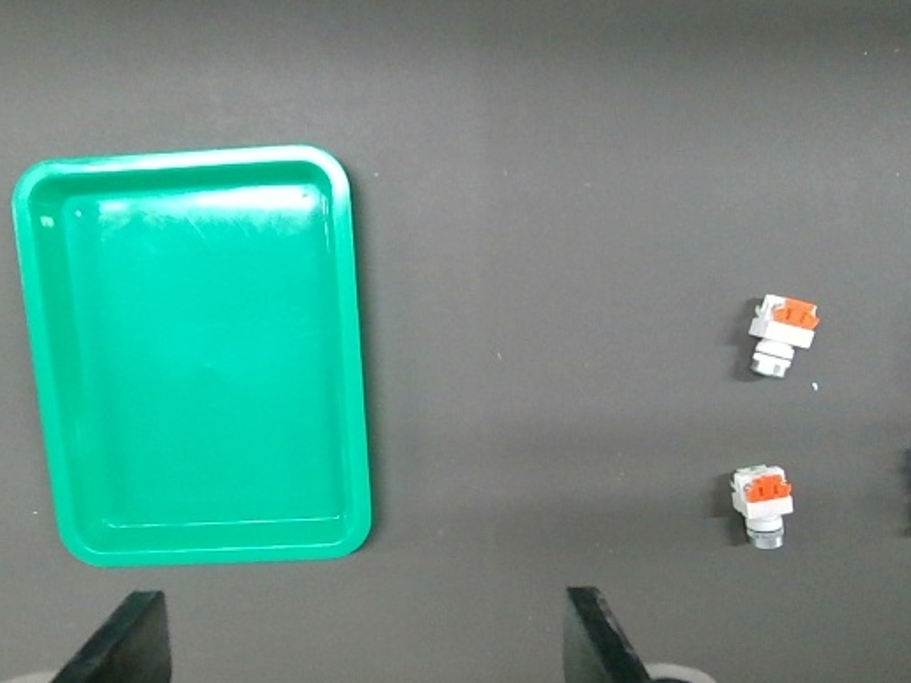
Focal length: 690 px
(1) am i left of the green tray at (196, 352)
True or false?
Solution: False.
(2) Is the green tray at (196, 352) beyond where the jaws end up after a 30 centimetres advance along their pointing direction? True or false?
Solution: True.
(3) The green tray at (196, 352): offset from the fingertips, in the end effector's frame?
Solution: Left: 16.9 centimetres, then up: 4.7 centimetres, then forward: 41.1 centimetres.
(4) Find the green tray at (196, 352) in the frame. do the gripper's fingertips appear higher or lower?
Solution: Lower.
